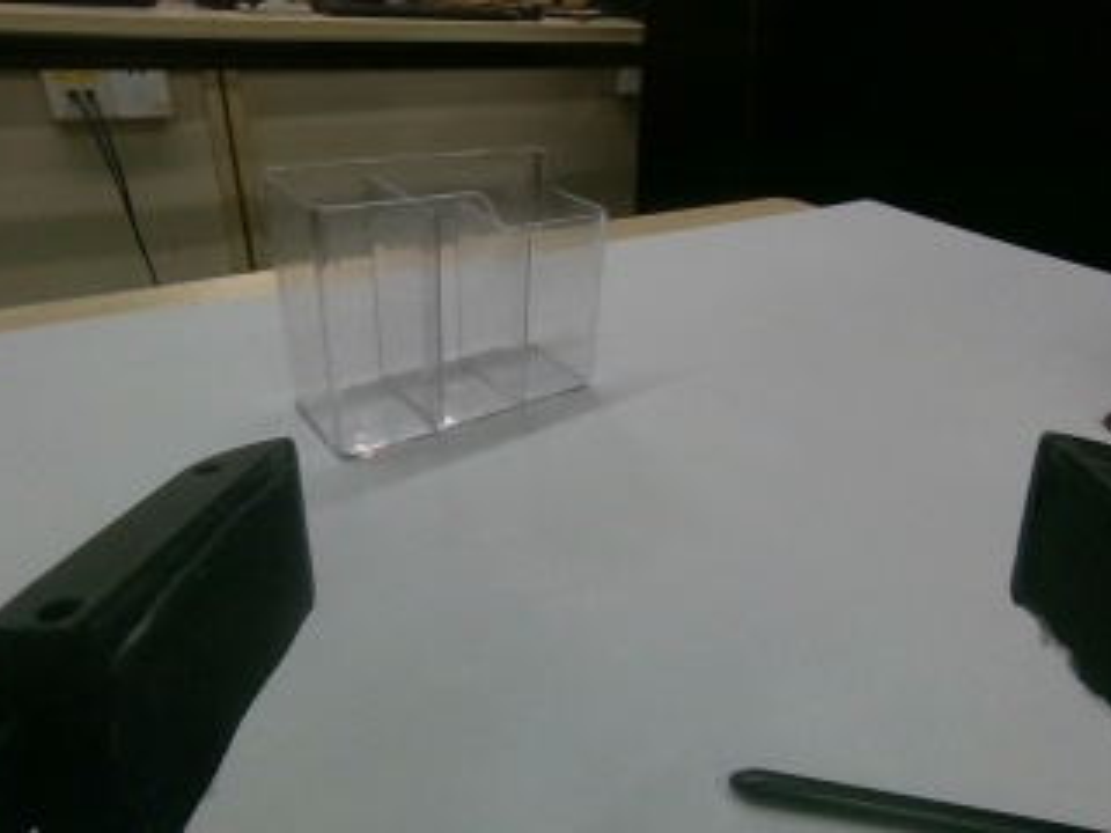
(1) What distance is the organiser at (435, 248) from the camera at? [cm]
Solution: 26.8
(2) Could a parallel gripper set to 30 centimeters close around the organiser at (435, 248)? True or false?
Solution: true
